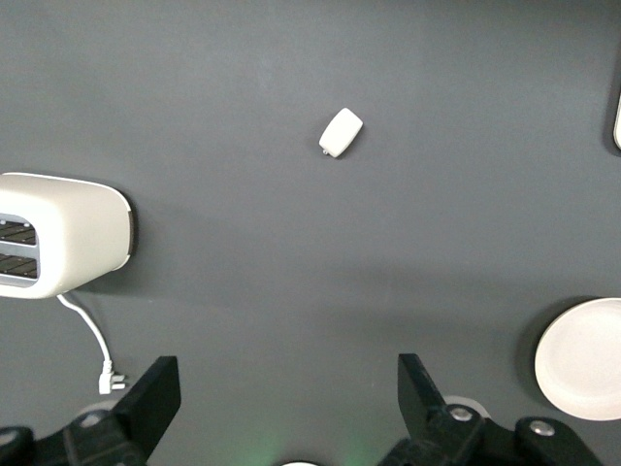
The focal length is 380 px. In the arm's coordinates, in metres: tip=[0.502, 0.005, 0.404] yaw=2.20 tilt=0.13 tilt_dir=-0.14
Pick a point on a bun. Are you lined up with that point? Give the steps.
Bun: pixel (341, 132)
Spot straight below the gripper: (331, 229)
Error right in the picture ≈ 0.015 m
Error up in the picture ≈ 0.138 m
Picture right, in the arm's axes = (cos(yaw), sin(yaw)) = (cos(2.20), sin(2.20)) = (-0.589, 0.808)
Picture up, in the arm's axes = (-sin(yaw), cos(yaw)) = (-0.808, -0.589)
Move = error right * picture right + error up * picture up = 0.015 * (-0.589, 0.808) + 0.138 * (-0.808, -0.589) = (-0.120, -0.069) m
Target = tip + move = (0.502, 0.005) + (-0.120, -0.069) = (0.382, -0.064) m
Distance to move = sqrt((-0.120)^2 + (-0.069)^2) = 0.138 m
Lined up (within 0.02 m)? 0.138 >= 0.02, so no
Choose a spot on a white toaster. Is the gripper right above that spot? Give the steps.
White toaster: pixel (62, 234)
Spot straight below the gripper: (331, 229)
Error right in the picture ≈ -0.314 m
Error up in the picture ≈ 0.019 m
Picture right, in the arm's axes = (cos(yaw), sin(yaw)) = (cos(2.20), sin(2.20)) = (-0.589, 0.808)
Picture up, in the arm's axes = (-sin(yaw), cos(yaw)) = (-0.808, -0.589)
Move = error right * picture right + error up * picture up = -0.314 * (-0.589, 0.808) + 0.019 * (-0.808, -0.589) = (0.170, -0.265) m
Target = tip + move = (0.502, 0.005) + (0.170, -0.265) = (0.672, -0.260) m
Distance to move = sqrt(0.170^2 + (-0.265)^2) = 0.315 m
Lined up (within 0.02 m)? 0.315 >= 0.02, so no
